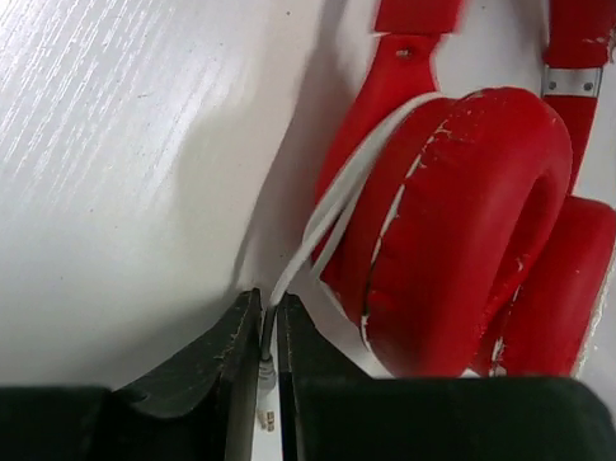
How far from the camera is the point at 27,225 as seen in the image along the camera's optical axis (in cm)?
10.4

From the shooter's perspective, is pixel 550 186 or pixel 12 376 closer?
pixel 12 376

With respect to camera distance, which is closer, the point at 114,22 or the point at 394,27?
the point at 114,22

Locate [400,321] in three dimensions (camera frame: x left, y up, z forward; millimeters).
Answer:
(-23, -22, 122)

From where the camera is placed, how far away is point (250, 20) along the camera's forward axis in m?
0.132

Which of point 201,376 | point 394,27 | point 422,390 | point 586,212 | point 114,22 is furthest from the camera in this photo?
point 586,212

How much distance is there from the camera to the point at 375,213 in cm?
12.6

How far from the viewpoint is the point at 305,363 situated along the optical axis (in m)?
0.087

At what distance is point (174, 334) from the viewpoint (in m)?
0.134

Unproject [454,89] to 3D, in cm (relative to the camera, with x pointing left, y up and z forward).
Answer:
(-5.8, 5.6, 20.1)

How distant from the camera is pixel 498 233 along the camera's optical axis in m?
0.114

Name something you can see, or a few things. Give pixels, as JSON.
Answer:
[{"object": "white cable", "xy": [323, 207]}]

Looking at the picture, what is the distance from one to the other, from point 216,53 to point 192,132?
0.021 meters

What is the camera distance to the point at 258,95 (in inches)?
5.45

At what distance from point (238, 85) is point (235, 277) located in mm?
54

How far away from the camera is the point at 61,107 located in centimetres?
10.5

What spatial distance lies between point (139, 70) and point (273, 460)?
132 millimetres

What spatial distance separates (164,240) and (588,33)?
211 mm
